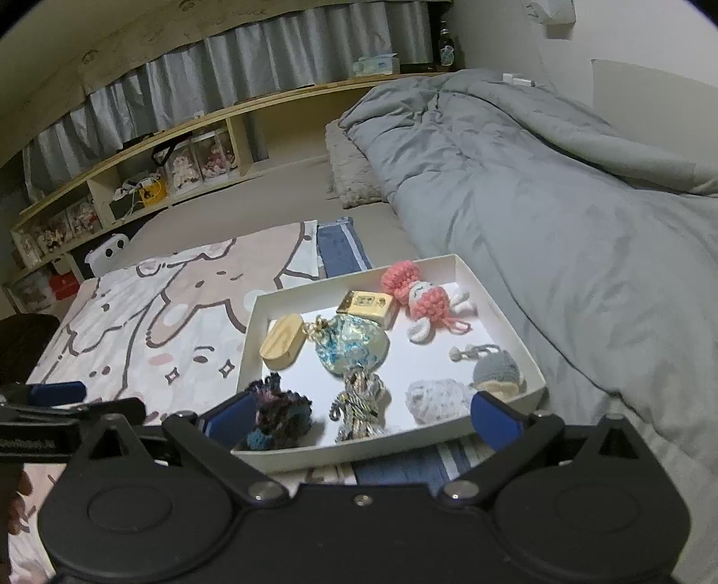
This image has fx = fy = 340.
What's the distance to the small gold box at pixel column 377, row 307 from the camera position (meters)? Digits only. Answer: 0.457
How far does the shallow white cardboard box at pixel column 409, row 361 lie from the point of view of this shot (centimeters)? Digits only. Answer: 40.5
